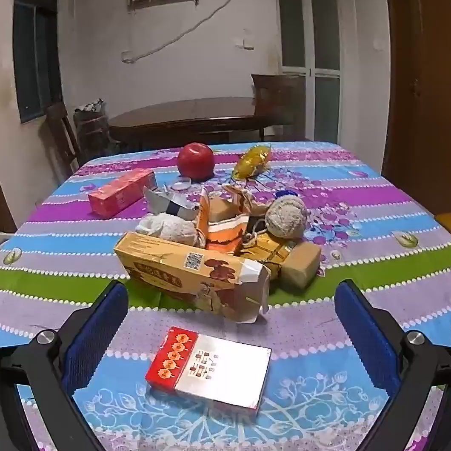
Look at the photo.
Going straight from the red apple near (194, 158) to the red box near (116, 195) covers 16.7 cm.
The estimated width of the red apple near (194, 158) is 7.2 cm.
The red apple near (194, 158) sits 50.1 cm from the camera.
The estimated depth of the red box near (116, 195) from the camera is 41.7 cm.
